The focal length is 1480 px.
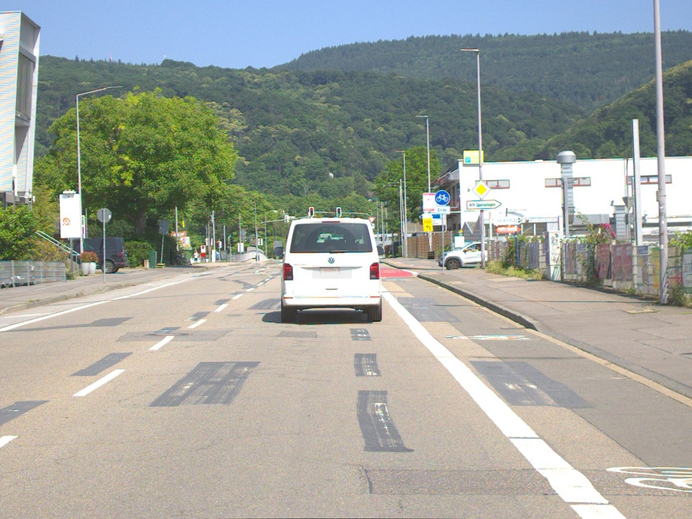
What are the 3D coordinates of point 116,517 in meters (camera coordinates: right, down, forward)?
(-1.27, 1.42, 8.23)

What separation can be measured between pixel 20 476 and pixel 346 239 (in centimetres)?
1720

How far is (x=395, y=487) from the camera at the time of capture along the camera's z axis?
9309mm

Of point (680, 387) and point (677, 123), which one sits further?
point (677, 123)

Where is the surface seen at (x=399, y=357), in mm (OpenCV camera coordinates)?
(683, 1251, 18998)

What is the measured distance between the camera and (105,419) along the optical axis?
12.7 metres

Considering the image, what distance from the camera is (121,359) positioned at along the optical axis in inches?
745

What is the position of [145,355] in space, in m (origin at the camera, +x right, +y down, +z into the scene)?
(-2.66, 1.25, 19.54)

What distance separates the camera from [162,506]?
27.8ft

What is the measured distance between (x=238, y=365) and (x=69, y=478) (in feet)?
27.9

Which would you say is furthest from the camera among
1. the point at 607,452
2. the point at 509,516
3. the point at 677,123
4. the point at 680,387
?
the point at 677,123

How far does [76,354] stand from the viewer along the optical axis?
1994 cm

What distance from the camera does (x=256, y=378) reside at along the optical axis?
1641cm

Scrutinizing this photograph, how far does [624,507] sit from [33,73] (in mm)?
66955

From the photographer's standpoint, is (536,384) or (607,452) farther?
(536,384)

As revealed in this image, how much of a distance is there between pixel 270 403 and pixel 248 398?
1.68 feet

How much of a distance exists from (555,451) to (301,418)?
2.65m

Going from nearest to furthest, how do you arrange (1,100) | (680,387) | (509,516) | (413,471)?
(509,516)
(413,471)
(680,387)
(1,100)

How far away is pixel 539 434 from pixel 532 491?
2586mm

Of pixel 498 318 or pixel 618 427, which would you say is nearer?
pixel 618 427

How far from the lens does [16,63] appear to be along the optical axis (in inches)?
2853

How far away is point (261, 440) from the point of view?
11.4 meters

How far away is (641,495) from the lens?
901 centimetres
